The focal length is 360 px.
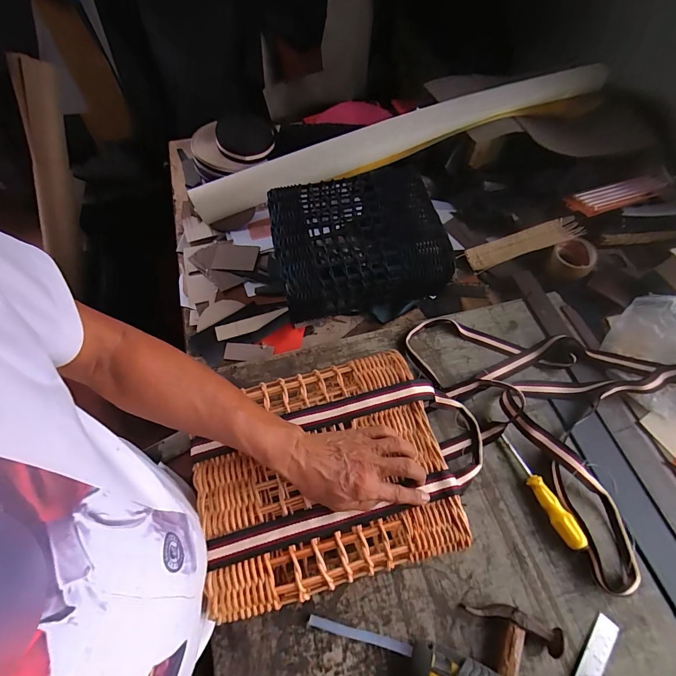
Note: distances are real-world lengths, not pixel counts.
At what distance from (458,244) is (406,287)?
0.259 metres

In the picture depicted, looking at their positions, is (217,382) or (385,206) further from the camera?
(385,206)

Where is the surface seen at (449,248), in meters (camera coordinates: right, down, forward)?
(0.198, -0.160, 0.638)

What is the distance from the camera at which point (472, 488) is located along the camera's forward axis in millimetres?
547

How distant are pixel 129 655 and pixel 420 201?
0.723m

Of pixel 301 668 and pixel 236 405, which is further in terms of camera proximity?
pixel 301 668

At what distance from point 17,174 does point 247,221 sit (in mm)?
1338

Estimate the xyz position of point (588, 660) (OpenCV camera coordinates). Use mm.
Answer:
(315, 405, 449)

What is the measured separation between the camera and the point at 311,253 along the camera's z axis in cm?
60.7

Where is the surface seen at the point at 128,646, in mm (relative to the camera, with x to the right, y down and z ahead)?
(-139, 205, 238)

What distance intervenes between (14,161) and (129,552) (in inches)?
73.31

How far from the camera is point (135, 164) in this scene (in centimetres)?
136.8

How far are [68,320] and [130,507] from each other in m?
0.158

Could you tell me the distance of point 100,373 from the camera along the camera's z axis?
34.0 cm

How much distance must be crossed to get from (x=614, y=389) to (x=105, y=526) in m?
0.727

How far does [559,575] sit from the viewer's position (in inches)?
19.52

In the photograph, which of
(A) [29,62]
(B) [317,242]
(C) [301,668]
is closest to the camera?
(C) [301,668]

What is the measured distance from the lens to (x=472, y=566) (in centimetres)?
49.8

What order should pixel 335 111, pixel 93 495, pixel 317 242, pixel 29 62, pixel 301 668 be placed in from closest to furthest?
pixel 93 495 < pixel 301 668 < pixel 317 242 < pixel 335 111 < pixel 29 62

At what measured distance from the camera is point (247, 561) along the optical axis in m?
0.375

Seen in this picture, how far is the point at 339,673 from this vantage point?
1.435 feet

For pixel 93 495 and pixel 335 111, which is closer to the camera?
pixel 93 495

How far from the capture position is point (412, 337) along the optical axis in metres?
0.661
